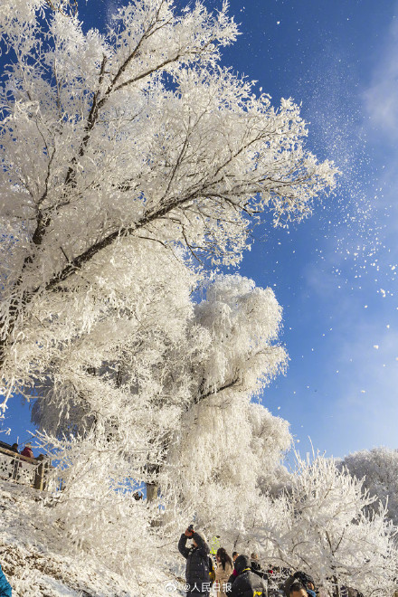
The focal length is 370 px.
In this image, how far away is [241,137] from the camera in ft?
15.3

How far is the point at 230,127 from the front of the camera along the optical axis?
466cm

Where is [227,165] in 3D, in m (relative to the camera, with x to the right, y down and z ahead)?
(0.35, -1.65, 4.62)

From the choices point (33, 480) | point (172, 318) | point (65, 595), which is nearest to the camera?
point (65, 595)

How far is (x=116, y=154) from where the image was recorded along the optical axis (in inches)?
190

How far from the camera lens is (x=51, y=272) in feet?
14.8

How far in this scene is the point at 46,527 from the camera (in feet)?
18.3

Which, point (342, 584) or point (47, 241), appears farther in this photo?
point (342, 584)

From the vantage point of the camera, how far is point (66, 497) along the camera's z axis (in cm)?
589

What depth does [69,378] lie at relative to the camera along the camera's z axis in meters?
7.04

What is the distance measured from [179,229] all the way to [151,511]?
5.75 m

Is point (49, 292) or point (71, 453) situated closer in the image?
point (49, 292)

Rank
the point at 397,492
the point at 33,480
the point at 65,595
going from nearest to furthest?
the point at 65,595
the point at 33,480
the point at 397,492

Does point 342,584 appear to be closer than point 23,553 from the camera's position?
No

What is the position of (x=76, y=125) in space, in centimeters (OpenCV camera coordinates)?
(-161, -228, 488)

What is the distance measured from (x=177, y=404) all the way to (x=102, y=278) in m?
9.15

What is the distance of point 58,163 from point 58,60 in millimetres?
2293

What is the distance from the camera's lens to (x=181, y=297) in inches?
463

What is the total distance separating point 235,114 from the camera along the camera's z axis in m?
4.63

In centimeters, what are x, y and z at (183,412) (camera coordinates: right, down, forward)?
(-55, 393, 1284)

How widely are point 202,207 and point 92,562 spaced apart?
218 inches

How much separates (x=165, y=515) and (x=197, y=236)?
8.16 meters

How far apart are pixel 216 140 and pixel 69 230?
2.16 metres
